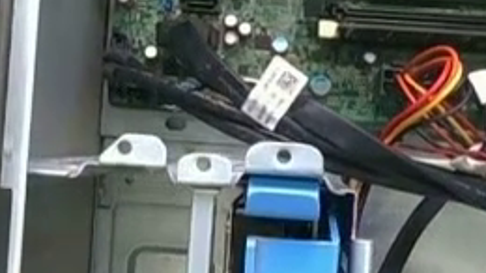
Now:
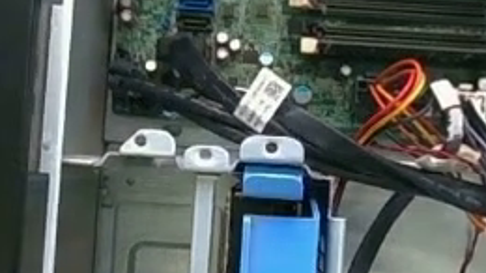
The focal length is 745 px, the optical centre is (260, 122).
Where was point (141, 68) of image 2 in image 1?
[139, 55]
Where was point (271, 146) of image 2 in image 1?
[284, 155]
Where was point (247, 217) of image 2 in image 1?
[252, 240]
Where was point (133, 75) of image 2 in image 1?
[129, 64]
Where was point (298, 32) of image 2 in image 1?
[315, 14]
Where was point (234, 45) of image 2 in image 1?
[244, 29]
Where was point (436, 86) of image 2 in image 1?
[474, 78]
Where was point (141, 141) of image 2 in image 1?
[125, 148]
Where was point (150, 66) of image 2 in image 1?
[150, 52]
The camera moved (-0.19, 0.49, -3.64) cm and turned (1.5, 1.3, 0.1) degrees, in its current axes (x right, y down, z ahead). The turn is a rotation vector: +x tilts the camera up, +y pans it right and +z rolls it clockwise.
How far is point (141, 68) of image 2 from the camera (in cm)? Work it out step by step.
Match in image 1: (139, 55)
Lens distortion: small
With the camera's turn undone = (139, 55) rotated by (-1.5, -1.3, -0.1) degrees = (122, 75)
Parallax in x = 122 - 141 = -19 px
Pixels from centre = 122 - 260 = -138 px
Depth = (focal length * move right - pixels from centre * move ahead) / parallax = (745 * (-0.19) - (-138) * (-3.64)) / (-19) = (-141.55 - 502.32) / (-19) = -643.87 / (-19) = 33.9 cm
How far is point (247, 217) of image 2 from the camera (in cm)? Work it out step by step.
Match in image 1: (252, 240)
Lens distortion: small
With the camera's turn undone = (252, 240) rotated by (-1.5, -1.3, -0.1) degrees = (235, 260)
Parallax in y = 260 - 217 = 43 px
Pixels from centre = 260 - 122 = 138 px
Depth = (focal length * move down - pixels from centre * move ahead) / parallax = (745 * 0.49 - 138 * (-3.64)) / 43 = (365.05 - (-502.32)) / 43 = 867.37 / 43 = 20.2 cm
